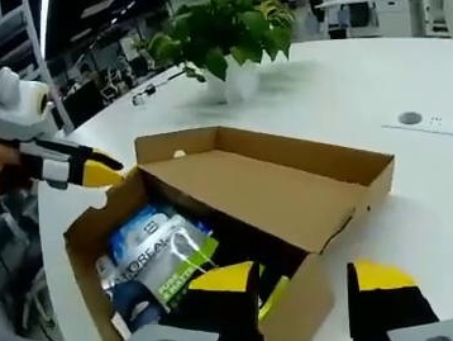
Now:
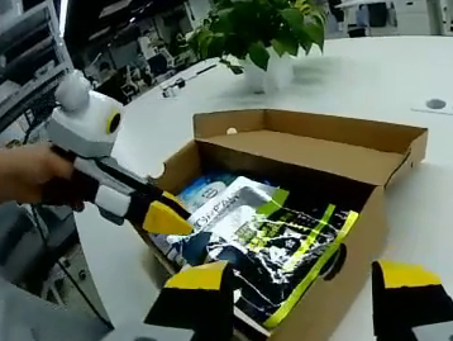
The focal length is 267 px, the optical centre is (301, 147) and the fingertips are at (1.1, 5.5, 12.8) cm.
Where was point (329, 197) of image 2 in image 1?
[263, 252]
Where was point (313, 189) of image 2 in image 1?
[246, 240]
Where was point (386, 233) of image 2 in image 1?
[332, 298]
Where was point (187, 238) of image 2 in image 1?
[119, 284]
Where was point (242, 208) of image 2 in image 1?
[173, 254]
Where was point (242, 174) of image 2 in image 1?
[180, 211]
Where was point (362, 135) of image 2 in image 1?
[321, 161]
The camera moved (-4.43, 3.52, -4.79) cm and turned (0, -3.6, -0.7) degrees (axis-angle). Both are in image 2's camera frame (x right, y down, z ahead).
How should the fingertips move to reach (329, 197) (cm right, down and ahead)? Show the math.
Match in image 1: (263, 252)
Lens distortion: too large to triangulate
Depth ≈ 24.4 cm
Right of the camera = (x - centre x) × depth / focal length = (329 - 301) × 24.4 / 267 = 2.6 cm
Down from the camera = (y - centre y) × depth / focal length = (197 - 147) × 24.4 / 267 = 4.6 cm
From the fingertips = (right, down, depth) - fingertips = (2.6, 4.6, 24.4) - (1.1, 5.5, 12.8) = (1.5, -0.9, 11.6) cm
If I closed now, would that point be between the fingertips? no
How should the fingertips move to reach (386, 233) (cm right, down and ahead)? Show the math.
Match in image 1: (332, 298)
Lens distortion: too large to triangulate
Depth ≈ 23.9 cm
Right of the camera ≈ 8.2 cm
Down from the camera ≈ 8.3 cm
From the fingertips = (right, down, depth) - fingertips = (8.2, 8.3, 23.9) - (1.1, 5.5, 12.8) = (7.1, 2.8, 11.1) cm
If I closed now, would that point be between the fingertips? no
